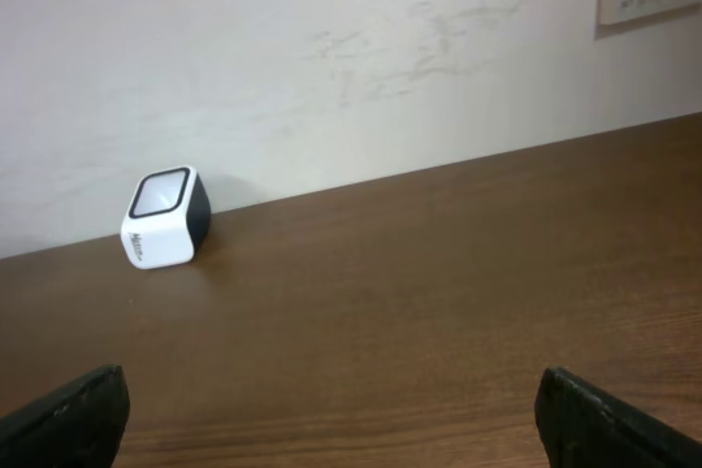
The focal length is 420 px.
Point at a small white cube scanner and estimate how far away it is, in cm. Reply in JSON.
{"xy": [165, 226], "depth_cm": 51.1}
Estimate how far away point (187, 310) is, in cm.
44.2
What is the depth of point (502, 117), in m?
0.575
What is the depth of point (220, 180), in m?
0.627
